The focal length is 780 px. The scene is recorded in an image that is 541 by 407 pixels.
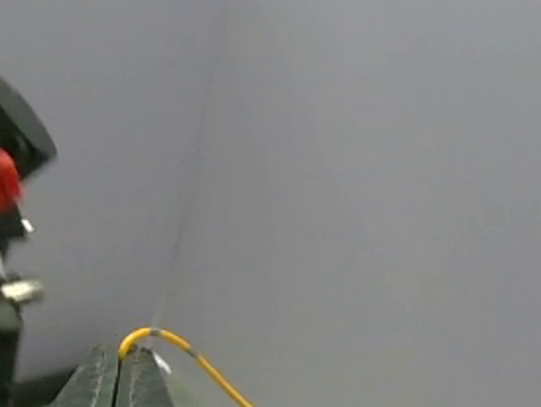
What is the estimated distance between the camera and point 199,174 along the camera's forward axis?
1.11 meters

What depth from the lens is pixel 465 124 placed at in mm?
823

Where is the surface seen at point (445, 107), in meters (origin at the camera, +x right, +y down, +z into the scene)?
(0.175, -0.097, 0.837)

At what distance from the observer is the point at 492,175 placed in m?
0.80

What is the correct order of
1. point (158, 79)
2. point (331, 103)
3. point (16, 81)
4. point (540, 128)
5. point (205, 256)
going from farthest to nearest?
point (205, 256) > point (158, 79) > point (331, 103) > point (16, 81) > point (540, 128)

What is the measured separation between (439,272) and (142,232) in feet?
1.45

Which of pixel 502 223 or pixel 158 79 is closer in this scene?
pixel 502 223

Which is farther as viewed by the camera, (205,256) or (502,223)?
(205,256)

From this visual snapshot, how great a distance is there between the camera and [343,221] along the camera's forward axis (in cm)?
93.5

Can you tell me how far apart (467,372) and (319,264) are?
22.1 cm

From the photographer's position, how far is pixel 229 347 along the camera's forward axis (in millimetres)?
1081

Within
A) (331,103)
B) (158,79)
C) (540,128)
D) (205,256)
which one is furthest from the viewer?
(205,256)

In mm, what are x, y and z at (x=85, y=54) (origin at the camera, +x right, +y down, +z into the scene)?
(-224, -181, 929)

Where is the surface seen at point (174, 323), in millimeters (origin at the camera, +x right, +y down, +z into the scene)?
(-148, 183, 1169)

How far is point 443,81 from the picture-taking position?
0.84 m

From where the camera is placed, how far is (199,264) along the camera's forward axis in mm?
1121

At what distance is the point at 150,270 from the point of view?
1142 millimetres

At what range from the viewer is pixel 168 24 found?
100.0 centimetres

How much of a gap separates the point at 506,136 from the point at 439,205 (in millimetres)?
98

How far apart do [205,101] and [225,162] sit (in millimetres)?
92

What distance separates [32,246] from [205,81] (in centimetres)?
32.8

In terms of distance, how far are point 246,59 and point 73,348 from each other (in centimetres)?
47.7

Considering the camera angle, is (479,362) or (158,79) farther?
(158,79)
